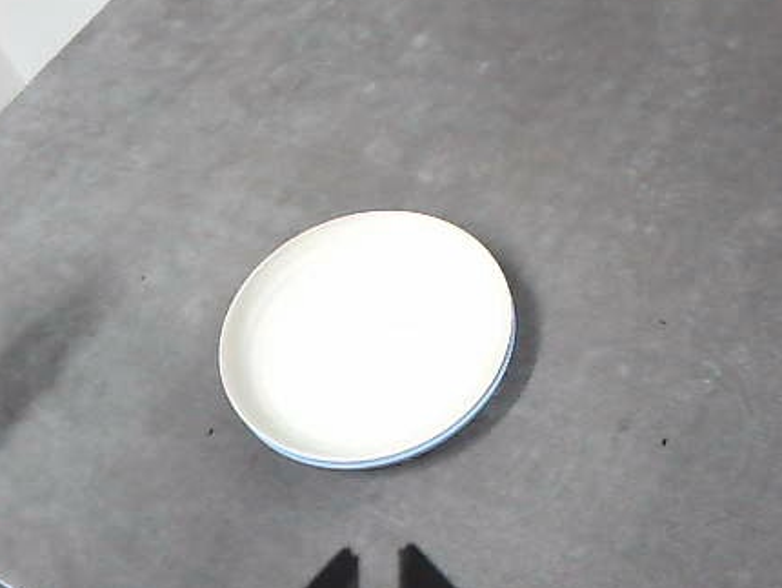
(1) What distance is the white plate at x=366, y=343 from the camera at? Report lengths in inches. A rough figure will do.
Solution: Depth: 22 in.
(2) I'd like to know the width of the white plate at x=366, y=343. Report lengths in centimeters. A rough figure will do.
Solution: Just about 20 cm.
